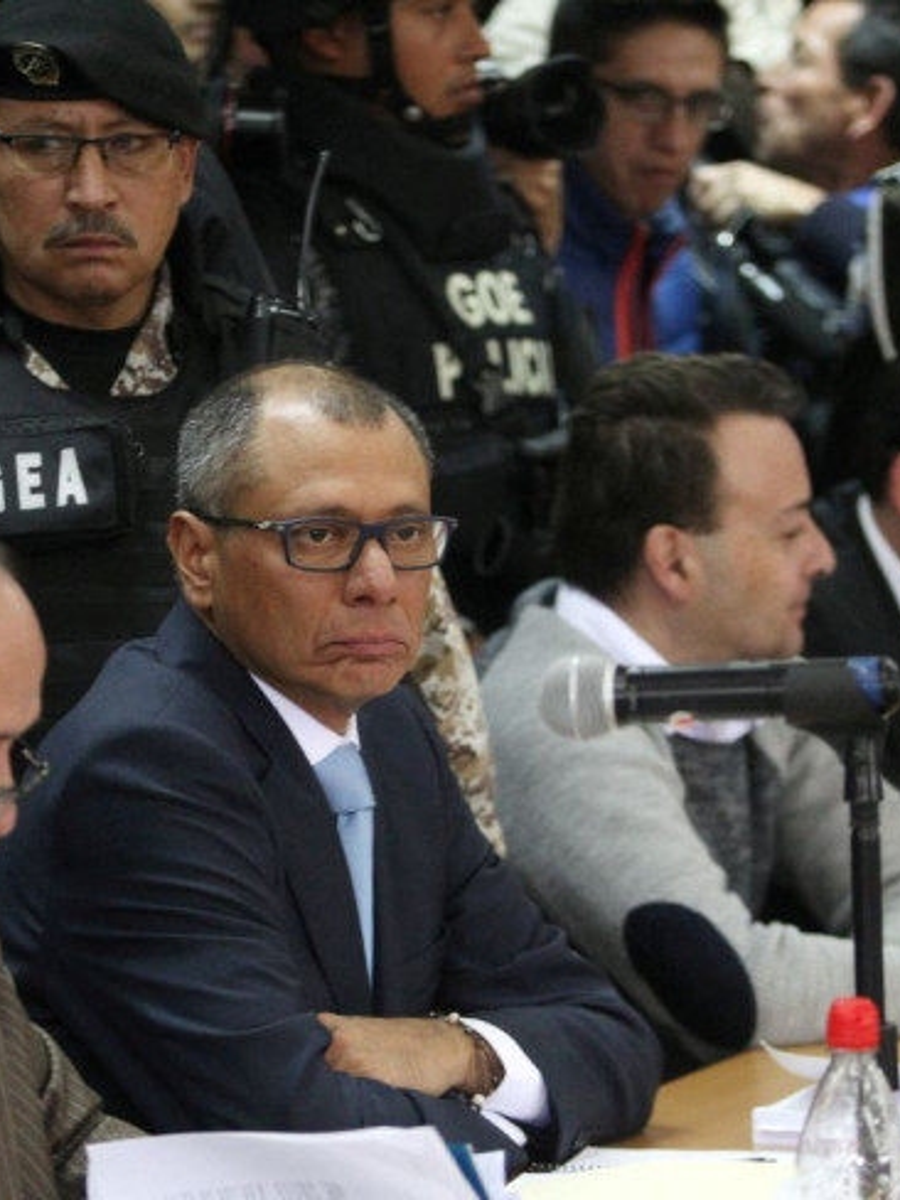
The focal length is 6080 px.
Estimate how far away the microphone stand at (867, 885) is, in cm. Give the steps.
Edge pixels: (867, 729), (890, 1086)
True size ≈ 33.8 cm
Apparent size = √((890 − 867)² + (1086 − 729)²) = 358 px
Distance = focal length × true size ÷ apparent size = 6080 × 33.8 ÷ 358 = 574.0 cm
